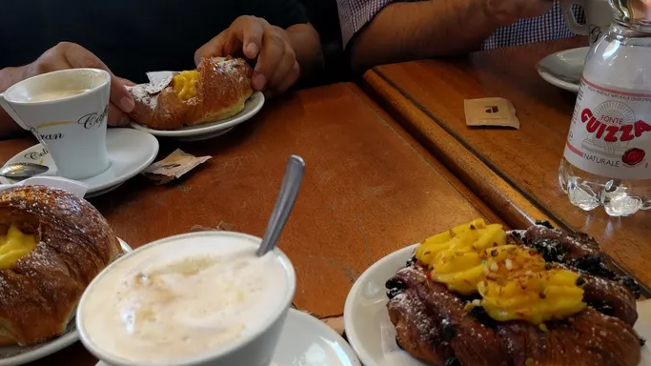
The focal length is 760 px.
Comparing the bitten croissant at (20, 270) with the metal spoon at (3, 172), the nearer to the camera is the bitten croissant.
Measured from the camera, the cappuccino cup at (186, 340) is 314 mm away.
